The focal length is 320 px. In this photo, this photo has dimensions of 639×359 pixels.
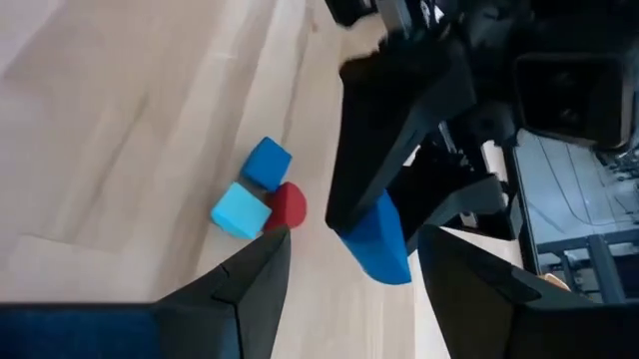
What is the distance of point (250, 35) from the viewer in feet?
1.049

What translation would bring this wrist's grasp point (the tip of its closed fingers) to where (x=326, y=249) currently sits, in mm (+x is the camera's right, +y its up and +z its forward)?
(-5, -45, 188)

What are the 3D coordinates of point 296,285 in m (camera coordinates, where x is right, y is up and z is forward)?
(-0.020, -0.086, 0.265)

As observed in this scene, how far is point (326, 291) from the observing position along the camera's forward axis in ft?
0.927

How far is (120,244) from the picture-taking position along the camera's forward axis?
0.645ft

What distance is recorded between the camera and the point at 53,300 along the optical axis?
17.0 centimetres

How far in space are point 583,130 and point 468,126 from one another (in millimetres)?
47

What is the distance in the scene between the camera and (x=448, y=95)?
0.418 ft

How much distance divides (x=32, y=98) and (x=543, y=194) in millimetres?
3922

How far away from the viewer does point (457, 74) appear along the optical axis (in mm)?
123

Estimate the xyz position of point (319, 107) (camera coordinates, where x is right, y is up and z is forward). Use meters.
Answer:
(-0.002, 0.080, 0.351)

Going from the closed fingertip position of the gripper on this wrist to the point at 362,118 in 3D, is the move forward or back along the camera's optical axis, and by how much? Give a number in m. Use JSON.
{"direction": "forward", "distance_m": 0.035}

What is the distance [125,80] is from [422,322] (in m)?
0.356

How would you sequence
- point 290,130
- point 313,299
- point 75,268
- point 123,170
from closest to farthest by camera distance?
point 75,268
point 123,170
point 313,299
point 290,130

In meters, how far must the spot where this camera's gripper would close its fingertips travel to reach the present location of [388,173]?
0.033

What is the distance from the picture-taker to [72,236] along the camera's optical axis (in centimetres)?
18.3

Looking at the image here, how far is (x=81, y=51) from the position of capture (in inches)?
8.52

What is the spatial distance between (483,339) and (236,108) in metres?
0.258

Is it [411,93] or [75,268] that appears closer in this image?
[411,93]

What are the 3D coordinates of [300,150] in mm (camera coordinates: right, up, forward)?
(-20, 30, 315)

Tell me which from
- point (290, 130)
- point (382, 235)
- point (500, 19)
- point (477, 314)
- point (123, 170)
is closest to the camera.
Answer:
point (477, 314)

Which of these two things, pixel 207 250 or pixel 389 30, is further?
pixel 207 250

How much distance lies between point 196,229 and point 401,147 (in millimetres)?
162

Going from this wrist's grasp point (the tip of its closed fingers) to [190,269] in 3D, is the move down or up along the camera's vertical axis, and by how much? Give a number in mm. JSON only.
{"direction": "down", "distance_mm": 41}

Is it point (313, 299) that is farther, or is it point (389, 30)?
point (313, 299)

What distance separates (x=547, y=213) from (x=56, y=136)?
3876 millimetres

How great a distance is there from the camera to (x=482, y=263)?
0.251 feet
